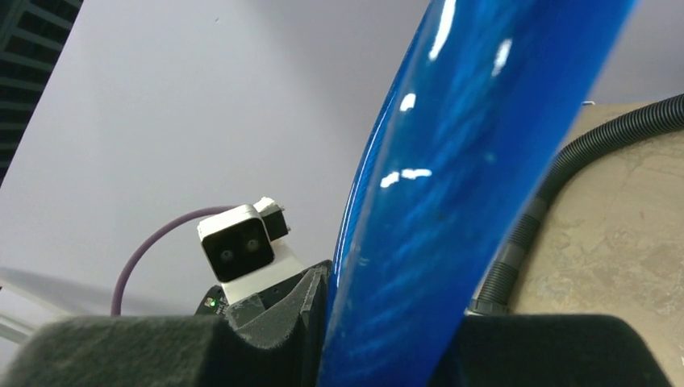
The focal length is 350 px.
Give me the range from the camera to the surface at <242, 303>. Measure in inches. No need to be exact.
9 inches
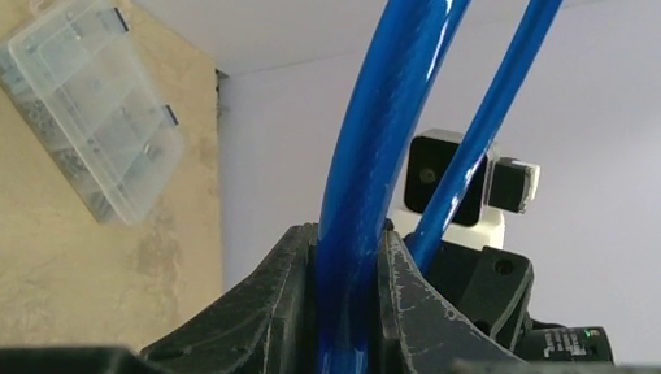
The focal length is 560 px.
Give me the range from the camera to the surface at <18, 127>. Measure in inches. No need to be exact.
19 inches
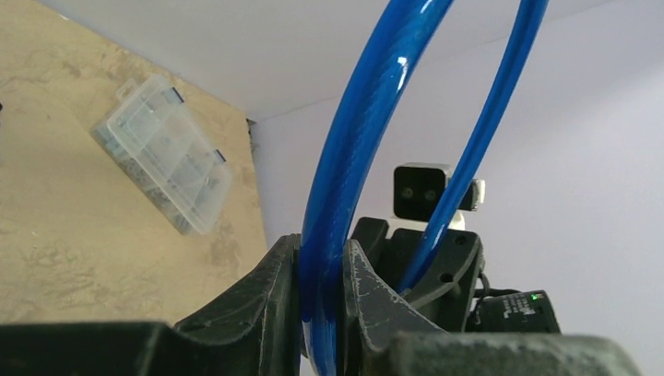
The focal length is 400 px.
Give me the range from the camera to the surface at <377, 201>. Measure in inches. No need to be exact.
31 inches
